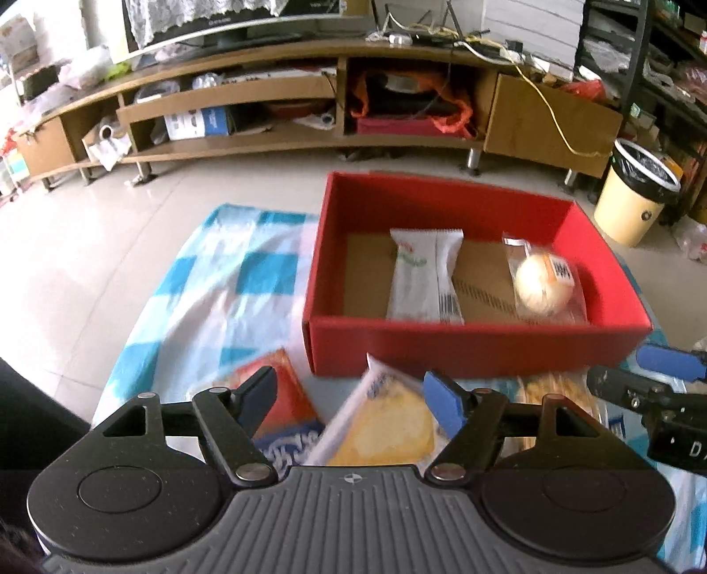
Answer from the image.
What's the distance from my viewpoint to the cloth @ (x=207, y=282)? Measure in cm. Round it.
Somewhere near 29 centimetres.
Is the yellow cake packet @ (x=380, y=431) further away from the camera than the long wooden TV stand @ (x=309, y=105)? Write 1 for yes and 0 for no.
0
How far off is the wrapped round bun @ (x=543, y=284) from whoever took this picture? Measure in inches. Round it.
About 10 inches.
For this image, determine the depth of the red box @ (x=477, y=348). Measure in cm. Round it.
It's 20 centimetres away.
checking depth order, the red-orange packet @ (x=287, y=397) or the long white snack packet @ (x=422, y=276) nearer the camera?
That would be the red-orange packet.
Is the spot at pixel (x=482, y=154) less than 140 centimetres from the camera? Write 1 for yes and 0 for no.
1
